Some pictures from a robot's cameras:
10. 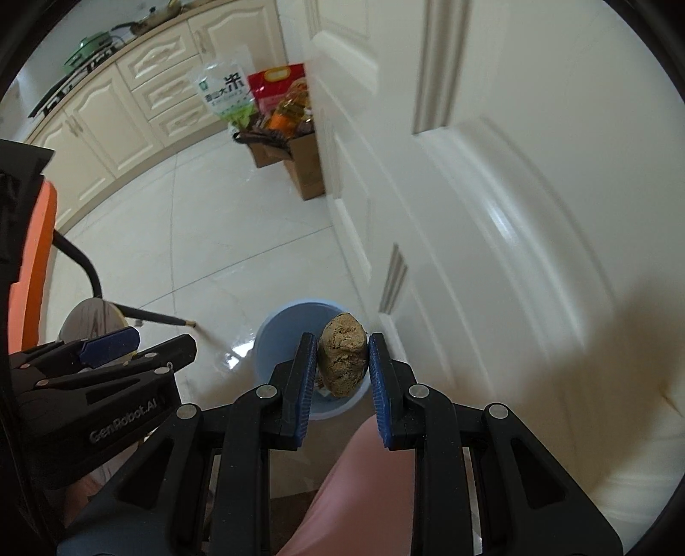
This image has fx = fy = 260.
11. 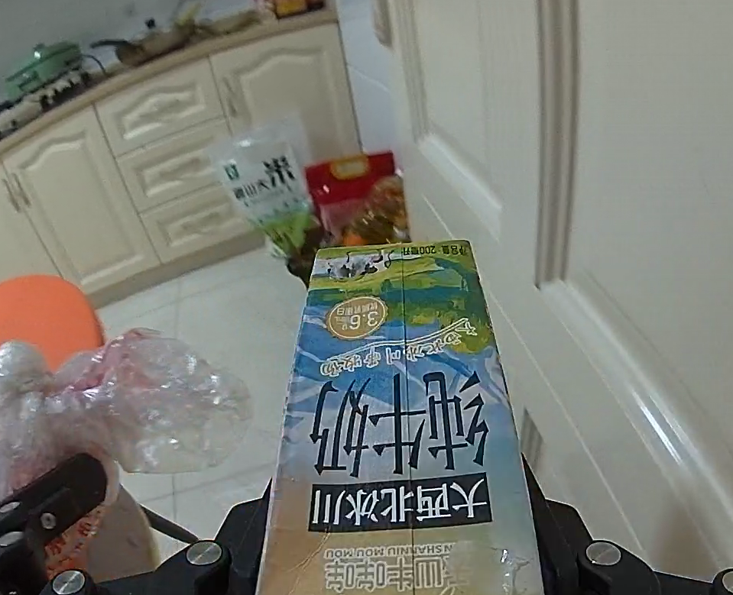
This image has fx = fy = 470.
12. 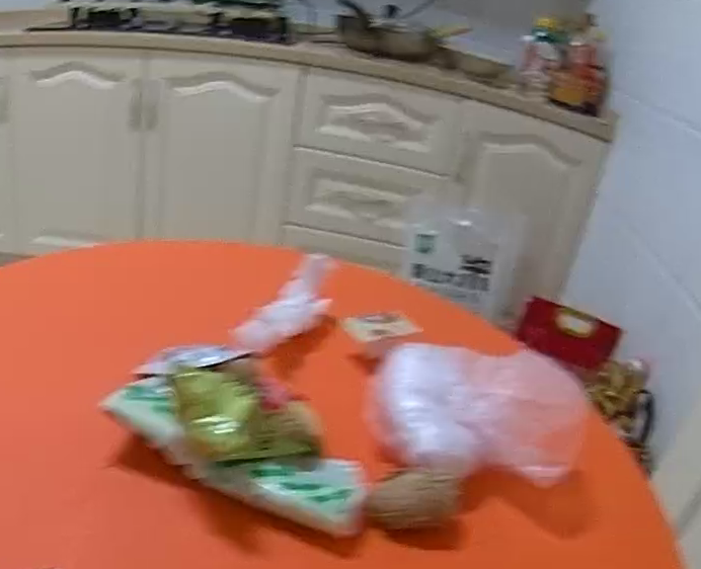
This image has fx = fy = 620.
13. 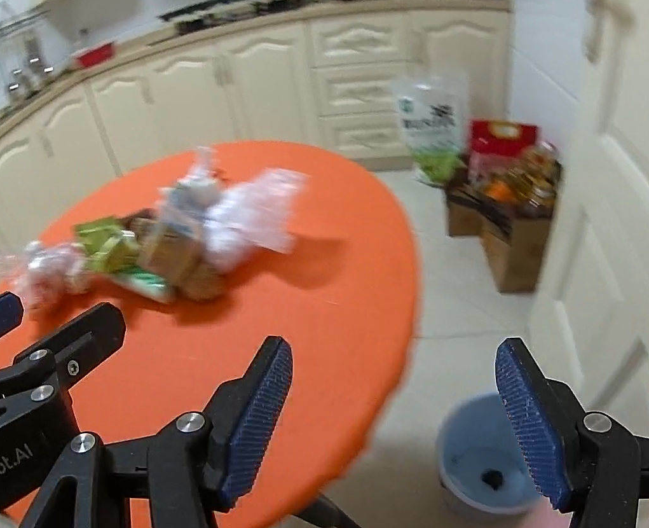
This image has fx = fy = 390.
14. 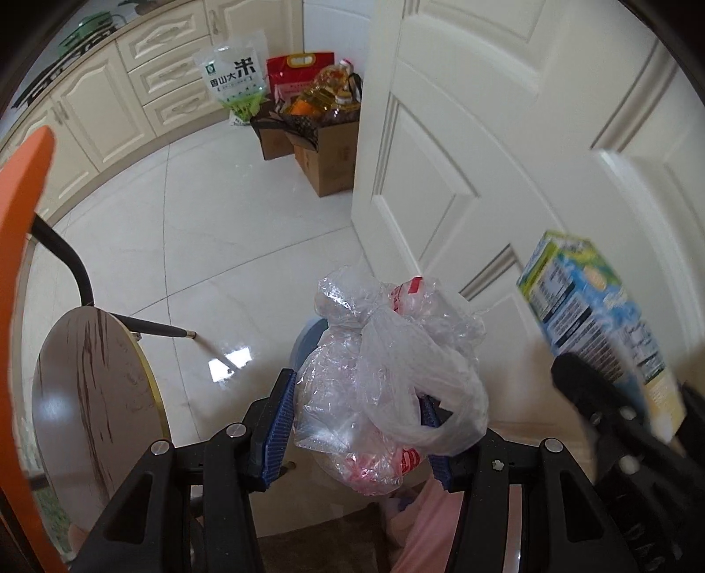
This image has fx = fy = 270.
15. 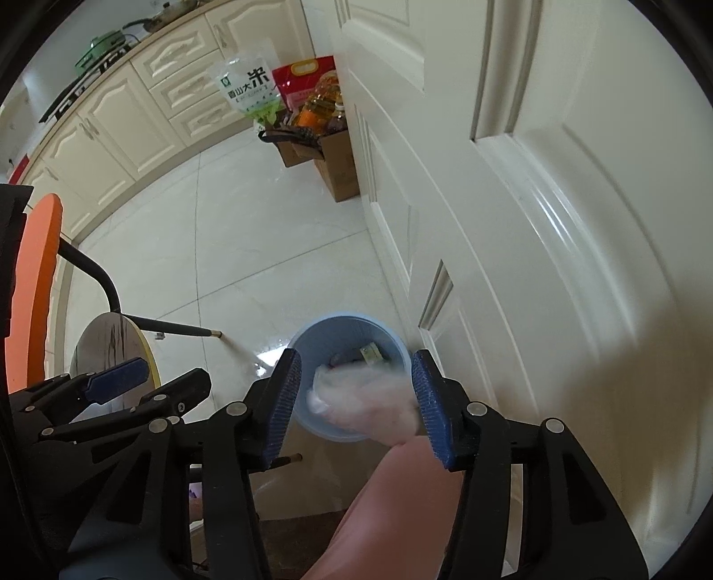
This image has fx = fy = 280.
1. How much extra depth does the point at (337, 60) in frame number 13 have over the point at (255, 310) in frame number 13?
116.8 cm
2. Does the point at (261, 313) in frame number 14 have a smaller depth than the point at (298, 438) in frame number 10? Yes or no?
no
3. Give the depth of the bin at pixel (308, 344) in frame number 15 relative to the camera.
56.7 cm
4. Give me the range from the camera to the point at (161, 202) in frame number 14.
91.2 cm
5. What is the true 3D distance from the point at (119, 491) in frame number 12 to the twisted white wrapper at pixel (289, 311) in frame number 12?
20.9 cm
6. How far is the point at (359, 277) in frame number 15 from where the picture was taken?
87.6 cm
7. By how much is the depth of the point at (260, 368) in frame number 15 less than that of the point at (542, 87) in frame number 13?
22.9 cm
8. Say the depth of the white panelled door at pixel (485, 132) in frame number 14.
21.7 cm
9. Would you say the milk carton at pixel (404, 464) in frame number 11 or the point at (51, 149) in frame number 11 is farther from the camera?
the point at (51, 149) in frame number 11
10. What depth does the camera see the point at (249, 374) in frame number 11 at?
129.6 cm
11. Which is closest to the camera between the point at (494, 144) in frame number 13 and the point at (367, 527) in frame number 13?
the point at (367, 527) in frame number 13
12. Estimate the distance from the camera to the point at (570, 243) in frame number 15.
8.9 cm
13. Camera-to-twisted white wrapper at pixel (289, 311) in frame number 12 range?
49.4 cm
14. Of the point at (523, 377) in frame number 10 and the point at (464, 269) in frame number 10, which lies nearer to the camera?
the point at (523, 377) in frame number 10
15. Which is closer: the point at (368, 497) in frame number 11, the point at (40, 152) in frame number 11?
the point at (368, 497) in frame number 11
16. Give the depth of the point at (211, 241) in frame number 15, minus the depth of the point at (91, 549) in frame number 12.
74.0 cm
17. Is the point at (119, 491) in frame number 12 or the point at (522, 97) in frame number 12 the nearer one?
the point at (119, 491) in frame number 12
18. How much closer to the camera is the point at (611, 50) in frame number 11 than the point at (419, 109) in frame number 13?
130.5 cm
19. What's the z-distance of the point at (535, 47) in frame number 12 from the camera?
169.2 cm
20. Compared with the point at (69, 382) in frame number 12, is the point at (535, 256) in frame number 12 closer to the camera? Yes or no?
no
